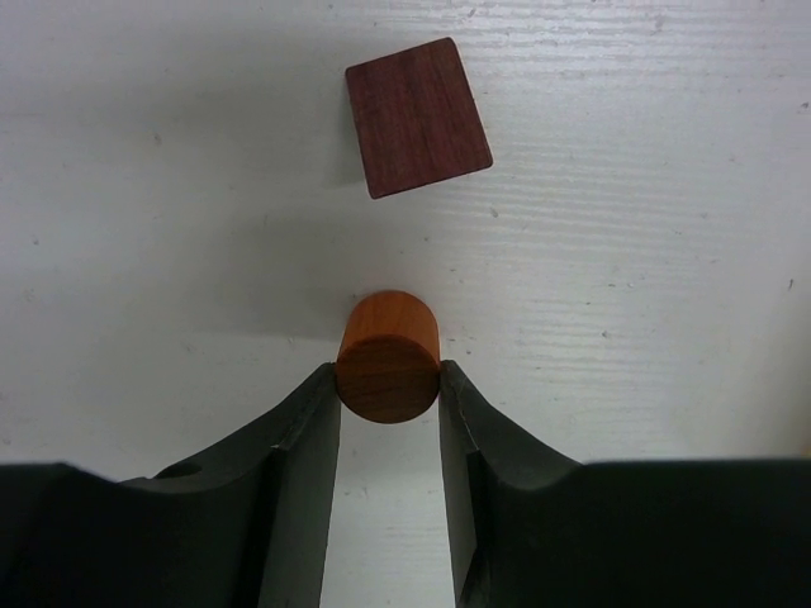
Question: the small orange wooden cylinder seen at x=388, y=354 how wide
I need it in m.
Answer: 0.027 m

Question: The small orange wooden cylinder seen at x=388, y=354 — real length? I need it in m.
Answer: 0.040 m

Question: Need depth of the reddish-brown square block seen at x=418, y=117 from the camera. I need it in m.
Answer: 0.120 m

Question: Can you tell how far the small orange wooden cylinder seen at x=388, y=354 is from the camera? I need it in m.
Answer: 0.133 m

